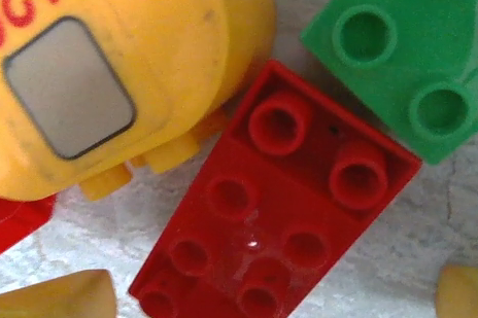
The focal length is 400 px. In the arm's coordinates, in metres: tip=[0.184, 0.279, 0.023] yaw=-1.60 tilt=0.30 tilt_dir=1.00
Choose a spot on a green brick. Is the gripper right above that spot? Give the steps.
Green brick: pixel (456, 23)
Spot straight below the gripper: (276, 287)
Gap right in the picture ≈ 0.031 m
Gap up in the picture ≈ 0.059 m
Picture right, in the arm's axes = (cos(yaw), sin(yaw)) = (cos(-1.60), sin(-1.60)) = (-0.029, -1.000)
Picture up, in the arm's axes = (-sin(yaw), cos(yaw)) = (1.000, -0.029)
Move = gap right × picture right + gap up × picture up = 0.031 × (-0.029, -1.000) + 0.059 × (1.000, -0.029) = (0.058, -0.033) m
New position = tip + move = (0.184, 0.279) + (0.058, -0.033) = (0.242, 0.246) m
Distance to move = √(0.058² + (-0.033)²) = 0.067 m
Lined up (within 0.02 m)? 0.067 ≥ 0.02, so no
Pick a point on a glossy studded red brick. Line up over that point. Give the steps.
Glossy studded red brick: pixel (276, 212)
Spot straight below the gripper: (276, 287)
Gap right in the picture ≈ 0.003 m
Gap up in the picture ≈ 0.026 m
Picture right, in the arm's axes = (cos(yaw), sin(yaw)) = (cos(-1.60), sin(-1.60)) = (-0.029, -1.000)
Picture up, in the arm's axes = (-sin(yaw), cos(yaw)) = (1.000, -0.029)
Move = gap right × picture right + gap up × picture up = 0.003 × (-0.029, -1.000) + 0.026 × (1.000, -0.029) = (0.026, -0.004) m
New position = tip + move = (0.184, 0.279) + (0.026, -0.004) = (0.210, 0.275) m
Distance to move = √(0.026² + (-0.004)²) = 0.026 m
Lined up to begin with (within 0.02 m)? 0.026 ≥ 0.02, so no
